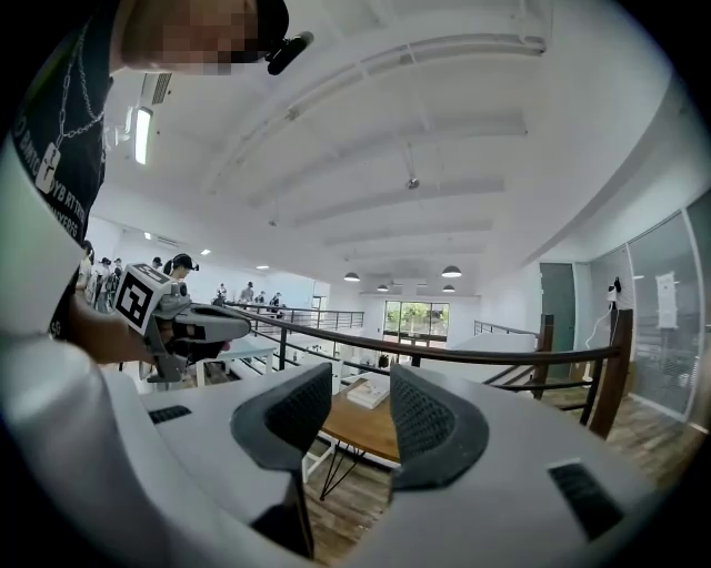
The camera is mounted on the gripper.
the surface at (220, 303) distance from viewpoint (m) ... 2.47
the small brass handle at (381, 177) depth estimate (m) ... Not visible.
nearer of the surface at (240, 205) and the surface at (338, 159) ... surface at (338, 159)
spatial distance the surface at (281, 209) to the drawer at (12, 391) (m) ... Can't see any drawer.
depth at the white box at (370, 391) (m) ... 0.91
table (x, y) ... (362, 427)
